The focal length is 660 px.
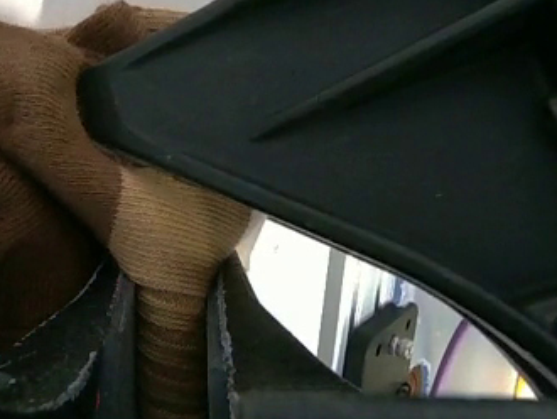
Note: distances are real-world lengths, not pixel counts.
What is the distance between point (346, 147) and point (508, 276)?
0.03 m

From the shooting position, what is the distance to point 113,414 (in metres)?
0.08

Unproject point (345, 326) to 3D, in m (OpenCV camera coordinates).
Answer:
(0.030, 0.054, 0.311)

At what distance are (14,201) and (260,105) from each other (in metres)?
0.05

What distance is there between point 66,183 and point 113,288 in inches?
0.85

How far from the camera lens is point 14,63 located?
0.363 ft

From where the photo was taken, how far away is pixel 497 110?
10.1 centimetres

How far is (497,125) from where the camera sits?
10.0 cm

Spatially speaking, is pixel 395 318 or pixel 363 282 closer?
pixel 363 282

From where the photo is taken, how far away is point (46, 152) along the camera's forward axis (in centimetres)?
11.4

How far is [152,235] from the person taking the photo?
0.12m

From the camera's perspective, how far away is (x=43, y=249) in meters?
0.13

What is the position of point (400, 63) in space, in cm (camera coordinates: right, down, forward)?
(1.8, -2.1, 9.8)

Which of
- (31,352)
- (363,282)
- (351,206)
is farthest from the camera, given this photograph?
(363,282)

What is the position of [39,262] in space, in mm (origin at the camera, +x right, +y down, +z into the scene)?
(-47, 11, 127)

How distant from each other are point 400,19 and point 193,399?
76 millimetres

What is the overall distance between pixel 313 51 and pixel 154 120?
0.03 metres

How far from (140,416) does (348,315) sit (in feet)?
0.66

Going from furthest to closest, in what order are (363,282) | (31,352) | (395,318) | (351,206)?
1. (395,318)
2. (363,282)
3. (351,206)
4. (31,352)

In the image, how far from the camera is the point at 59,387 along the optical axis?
0.230 feet

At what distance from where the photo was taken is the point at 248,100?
10.8cm

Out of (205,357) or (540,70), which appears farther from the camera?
(205,357)
